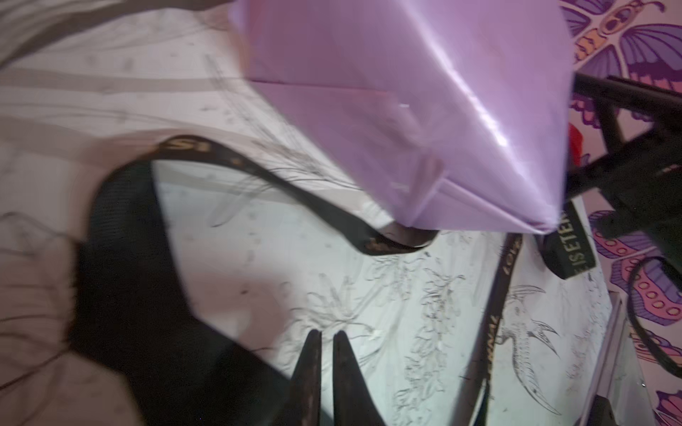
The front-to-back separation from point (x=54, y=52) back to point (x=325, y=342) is four centimetres.
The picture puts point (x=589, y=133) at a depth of thirty-eight centimetres.
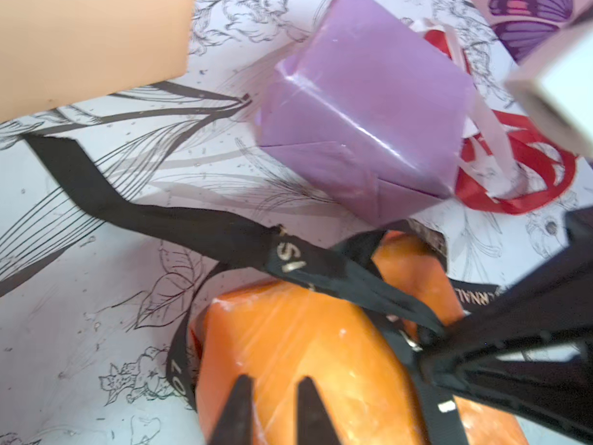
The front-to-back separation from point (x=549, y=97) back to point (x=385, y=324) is six centimetres.
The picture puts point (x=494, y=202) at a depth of thirty-five centimetres.
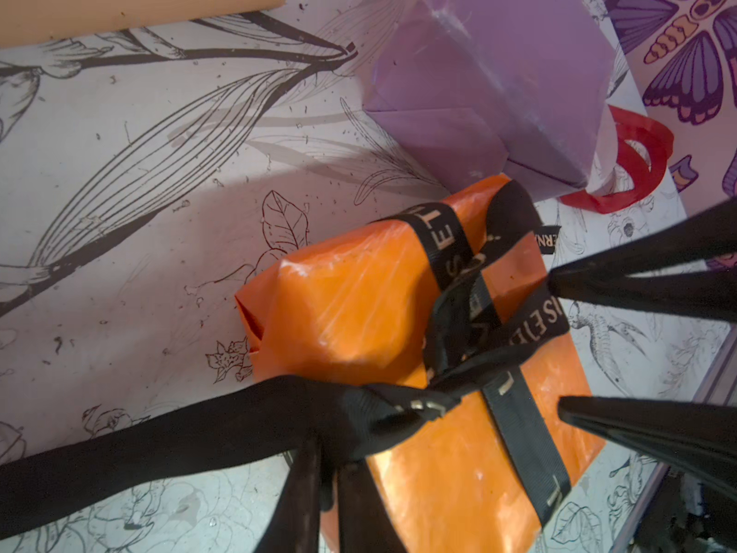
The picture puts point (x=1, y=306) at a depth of eleven centimetres.
